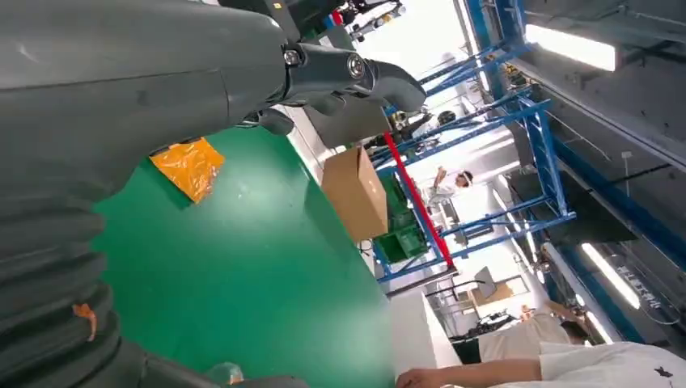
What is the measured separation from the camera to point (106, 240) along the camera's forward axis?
0.327 metres

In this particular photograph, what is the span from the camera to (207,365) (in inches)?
14.86
